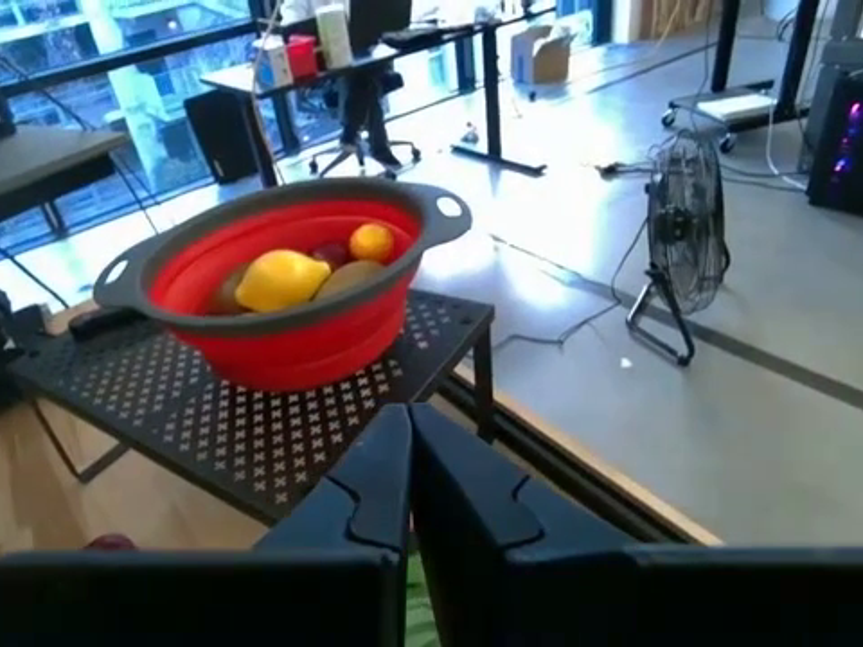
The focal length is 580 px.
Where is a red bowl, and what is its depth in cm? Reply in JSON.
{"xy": [290, 349], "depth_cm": 32.3}
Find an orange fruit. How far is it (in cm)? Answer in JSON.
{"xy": [371, 241], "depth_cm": 40.5}
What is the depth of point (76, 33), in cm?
332.6
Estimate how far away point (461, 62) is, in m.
4.42
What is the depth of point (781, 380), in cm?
161.3
